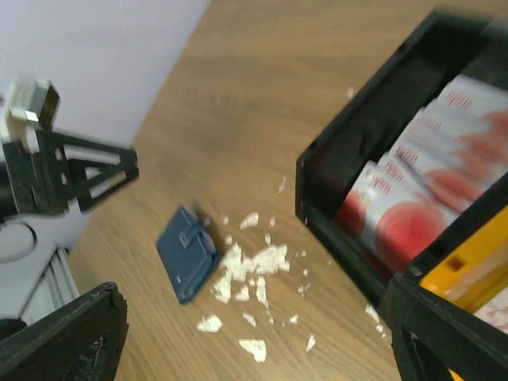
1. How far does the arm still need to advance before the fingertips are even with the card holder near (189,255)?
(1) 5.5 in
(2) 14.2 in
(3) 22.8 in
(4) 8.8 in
(4)
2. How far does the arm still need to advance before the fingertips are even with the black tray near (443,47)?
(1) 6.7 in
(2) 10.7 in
(1)
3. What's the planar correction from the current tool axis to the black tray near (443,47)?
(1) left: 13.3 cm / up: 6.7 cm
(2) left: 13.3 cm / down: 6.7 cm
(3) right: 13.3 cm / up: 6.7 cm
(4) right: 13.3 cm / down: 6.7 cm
(3)
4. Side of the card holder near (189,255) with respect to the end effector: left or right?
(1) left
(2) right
(1)
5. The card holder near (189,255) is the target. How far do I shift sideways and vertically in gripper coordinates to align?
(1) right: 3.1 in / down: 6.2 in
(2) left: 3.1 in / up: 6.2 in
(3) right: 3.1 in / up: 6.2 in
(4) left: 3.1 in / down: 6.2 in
(4)
